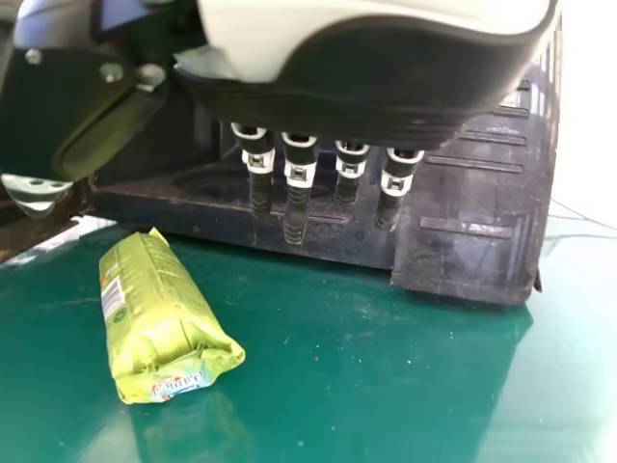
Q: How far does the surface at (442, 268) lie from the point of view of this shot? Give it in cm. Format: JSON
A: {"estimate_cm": 20.6}
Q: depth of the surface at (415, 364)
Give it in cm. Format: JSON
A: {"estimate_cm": 16.3}
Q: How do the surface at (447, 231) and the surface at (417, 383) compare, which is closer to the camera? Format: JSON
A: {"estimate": "surface at (417, 383)"}
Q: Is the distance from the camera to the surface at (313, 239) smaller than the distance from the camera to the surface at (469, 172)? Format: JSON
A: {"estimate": false}
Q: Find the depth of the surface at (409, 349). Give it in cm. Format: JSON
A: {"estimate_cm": 17.5}
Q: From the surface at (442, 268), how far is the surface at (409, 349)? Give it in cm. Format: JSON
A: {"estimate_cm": 5.6}
